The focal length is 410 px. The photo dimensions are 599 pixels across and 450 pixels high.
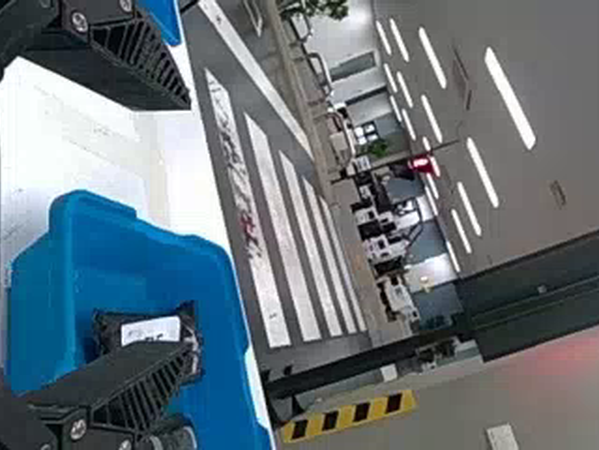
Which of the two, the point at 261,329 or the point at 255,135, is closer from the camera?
the point at 261,329

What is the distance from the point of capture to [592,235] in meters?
1.525

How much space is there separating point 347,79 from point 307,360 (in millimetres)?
6270

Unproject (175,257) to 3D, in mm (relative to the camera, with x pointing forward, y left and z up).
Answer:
(440, 129, -34)

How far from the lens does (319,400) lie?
2.915 metres

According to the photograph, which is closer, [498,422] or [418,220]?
[498,422]

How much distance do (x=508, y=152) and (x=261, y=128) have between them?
3109mm

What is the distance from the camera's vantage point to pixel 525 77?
379.4 centimetres

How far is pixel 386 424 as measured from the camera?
7.176 feet

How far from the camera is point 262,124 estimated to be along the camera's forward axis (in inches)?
184.98

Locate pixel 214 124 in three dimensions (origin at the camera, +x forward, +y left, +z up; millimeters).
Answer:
(3037, 614, 733)

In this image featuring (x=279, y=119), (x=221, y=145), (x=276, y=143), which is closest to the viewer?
(x=221, y=145)

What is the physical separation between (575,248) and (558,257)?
0.079m

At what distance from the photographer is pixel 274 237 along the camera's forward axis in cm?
343.2

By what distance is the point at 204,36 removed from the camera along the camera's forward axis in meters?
3.674

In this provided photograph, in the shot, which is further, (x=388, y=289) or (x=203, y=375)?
(x=388, y=289)

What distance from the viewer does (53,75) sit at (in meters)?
0.442

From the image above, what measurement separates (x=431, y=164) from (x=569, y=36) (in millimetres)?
4887

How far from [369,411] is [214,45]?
3.346m

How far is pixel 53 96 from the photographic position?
43.1cm

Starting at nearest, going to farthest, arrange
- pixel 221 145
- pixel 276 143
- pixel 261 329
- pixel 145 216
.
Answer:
pixel 145 216
pixel 261 329
pixel 221 145
pixel 276 143

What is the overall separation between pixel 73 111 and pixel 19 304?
0.236 metres

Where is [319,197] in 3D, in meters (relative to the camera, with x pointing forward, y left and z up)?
(6.280, -0.315, 0.419)
